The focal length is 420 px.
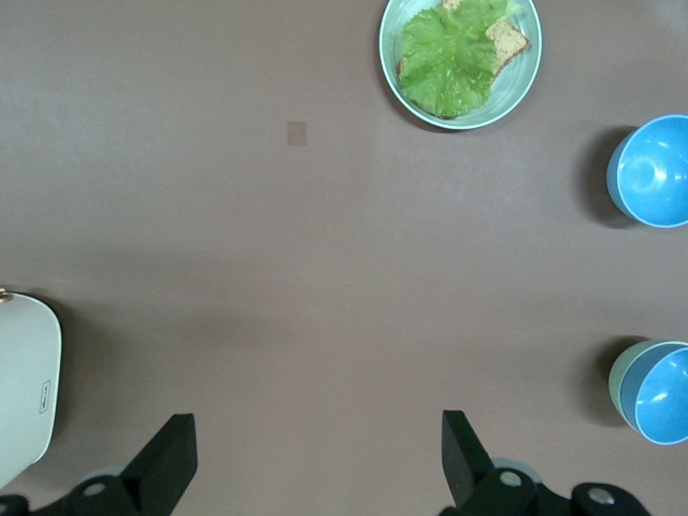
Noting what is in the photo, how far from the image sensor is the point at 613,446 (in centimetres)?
60.4

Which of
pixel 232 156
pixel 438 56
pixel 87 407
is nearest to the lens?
pixel 438 56

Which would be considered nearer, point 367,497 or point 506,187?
point 506,187

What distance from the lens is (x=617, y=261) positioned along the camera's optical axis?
22.34 inches

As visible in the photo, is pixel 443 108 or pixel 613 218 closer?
pixel 443 108

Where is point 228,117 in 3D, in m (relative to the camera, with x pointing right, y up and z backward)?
(-0.148, 0.181, -0.518)

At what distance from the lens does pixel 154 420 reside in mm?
565

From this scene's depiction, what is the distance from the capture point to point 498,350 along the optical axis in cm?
57.5

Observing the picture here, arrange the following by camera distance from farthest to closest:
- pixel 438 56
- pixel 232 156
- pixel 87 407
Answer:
pixel 87 407
pixel 232 156
pixel 438 56

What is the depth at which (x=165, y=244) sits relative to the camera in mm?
532

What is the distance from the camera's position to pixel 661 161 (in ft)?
1.754

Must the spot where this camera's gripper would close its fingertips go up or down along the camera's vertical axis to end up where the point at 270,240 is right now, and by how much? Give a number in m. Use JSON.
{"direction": "up", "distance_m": 0.091}

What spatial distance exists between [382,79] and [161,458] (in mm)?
502

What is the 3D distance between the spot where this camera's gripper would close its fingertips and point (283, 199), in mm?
402

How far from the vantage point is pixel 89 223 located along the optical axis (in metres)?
0.525

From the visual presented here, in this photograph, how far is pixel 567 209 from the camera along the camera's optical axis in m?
0.554

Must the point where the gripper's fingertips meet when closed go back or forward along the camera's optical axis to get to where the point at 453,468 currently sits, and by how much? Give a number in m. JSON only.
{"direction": "back", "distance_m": 0.032}

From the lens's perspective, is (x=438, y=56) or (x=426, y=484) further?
(x=426, y=484)

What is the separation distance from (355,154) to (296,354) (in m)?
0.275

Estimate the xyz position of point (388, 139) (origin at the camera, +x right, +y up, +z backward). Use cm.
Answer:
(5.3, 15.7, -53.1)

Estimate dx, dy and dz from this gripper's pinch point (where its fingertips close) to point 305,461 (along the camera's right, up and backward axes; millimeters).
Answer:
(-48, -218, -419)

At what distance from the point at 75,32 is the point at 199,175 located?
0.220 meters

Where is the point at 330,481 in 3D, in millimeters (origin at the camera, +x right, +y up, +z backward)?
(-24, -310, -589)

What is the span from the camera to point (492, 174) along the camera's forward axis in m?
0.543

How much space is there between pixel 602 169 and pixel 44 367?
75.7 cm

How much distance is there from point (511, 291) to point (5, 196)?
664 mm

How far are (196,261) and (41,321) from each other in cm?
19.8
